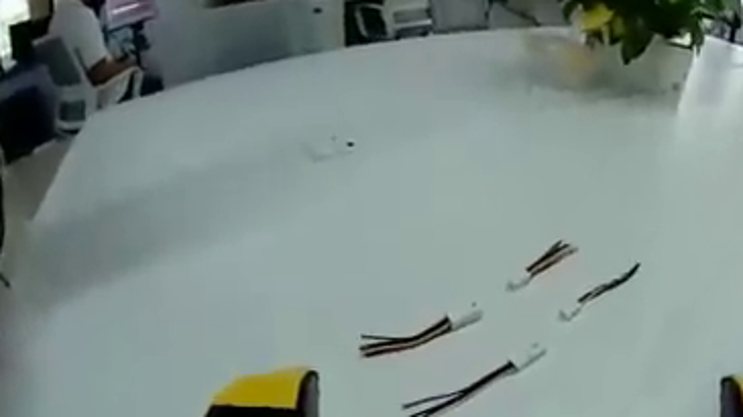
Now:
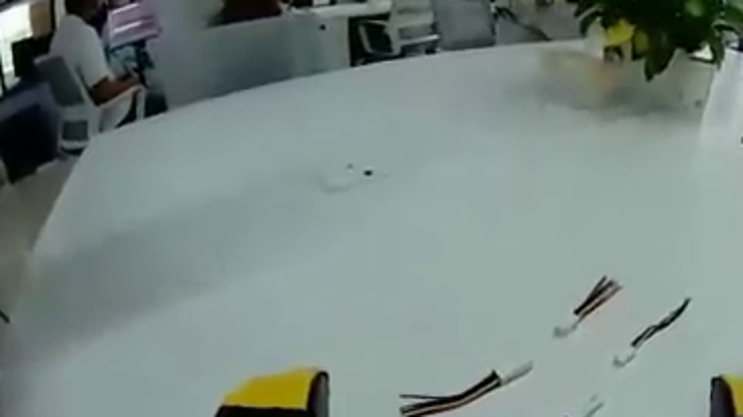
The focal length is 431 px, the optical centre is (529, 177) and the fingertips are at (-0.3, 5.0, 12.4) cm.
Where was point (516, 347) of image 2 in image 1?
[469, 296]
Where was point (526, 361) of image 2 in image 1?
[477, 309]
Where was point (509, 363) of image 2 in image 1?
[462, 310]
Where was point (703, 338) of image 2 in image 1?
[653, 303]
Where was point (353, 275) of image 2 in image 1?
[329, 235]
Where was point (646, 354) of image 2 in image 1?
[592, 311]
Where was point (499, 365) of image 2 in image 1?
[452, 311]
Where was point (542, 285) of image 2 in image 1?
[500, 245]
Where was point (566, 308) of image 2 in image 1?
[519, 266]
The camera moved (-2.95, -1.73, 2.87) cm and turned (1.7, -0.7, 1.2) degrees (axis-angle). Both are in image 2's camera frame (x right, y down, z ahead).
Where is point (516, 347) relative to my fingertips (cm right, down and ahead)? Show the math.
Match in image 1: (469, 296)
Lens distortion: small
Corrected for the turn = (469, 296) rotated by (-1.7, 0.7, -1.2) degrees = (477, 311)
Disparity in x = 477 - 516 = -39 px
Pixels from centre = 477 - 529 = -52 px
Depth = (focal length × move right - pixels from centre × move ahead) / disparity = (431 × (-2.95) - (-52) × 2.87) / (-39) = (-1271.45 - (-149.24)) / (-39) = -1122.21 / (-39) = 28.8 cm
Right of the camera ≈ -0.9 cm
Down from the camera ≈ 12.0 cm
From the fingertips = (right, down, depth) - fingertips = (-0.9, 12.0, 28.8) - (-0.3, 5.0, 12.4) = (-0.6, 7.0, 16.4) cm
If I closed now, would that point be between the fingertips? no
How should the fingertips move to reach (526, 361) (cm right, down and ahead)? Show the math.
Match in image 1: (477, 309)
Lens distortion: small
Corrected for the turn = (477, 309) rotated by (-1.7, 0.7, -1.2) degrees = (485, 324)
Disparity in x = 485 - 526 = -41 px
Pixels from centre = 485 - 529 = -44 px
Depth = (focal length × move right - pixels from centre × move ahead) / disparity = (431 × (-2.95) - (-44) × 2.87) / (-41) = (-1271.45 - (-126.28)) / (-41) = -1145.17 / (-41) = 27.9 cm
Right of the camera ≈ -0.2 cm
Down from the camera ≈ 12.7 cm
From the fingertips = (right, down, depth) - fingertips = (-0.2, 12.7, 27.9) - (-0.3, 5.0, 12.4) = (0.1, 7.7, 15.5) cm
If I closed now, would that point be between the fingertips? no
